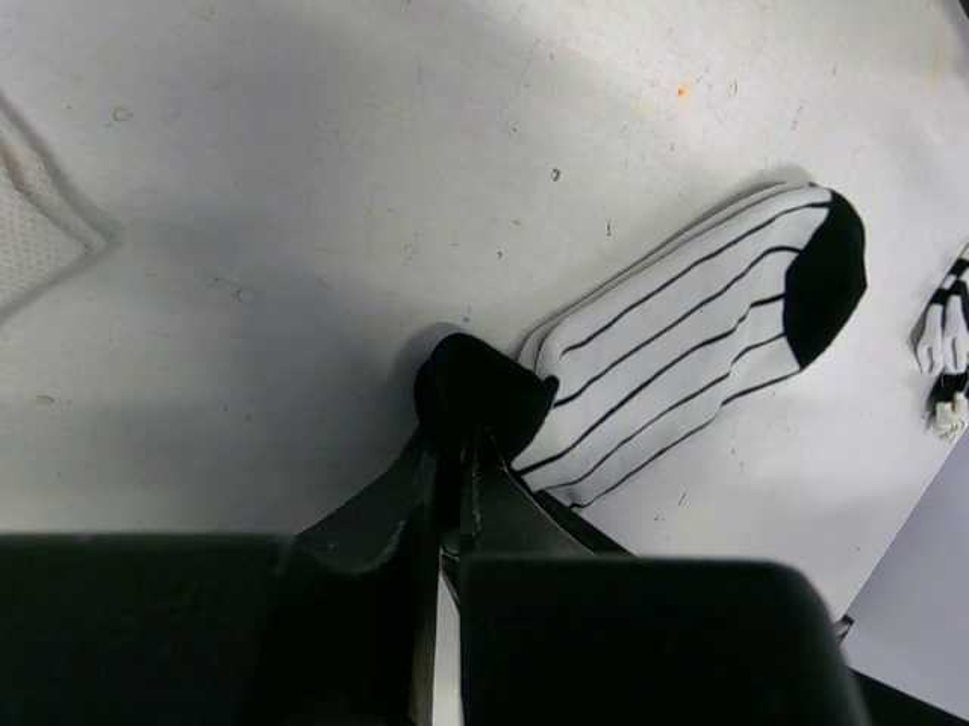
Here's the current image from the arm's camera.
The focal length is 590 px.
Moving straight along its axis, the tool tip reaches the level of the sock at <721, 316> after 5.7 cm.
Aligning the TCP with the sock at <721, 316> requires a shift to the right.
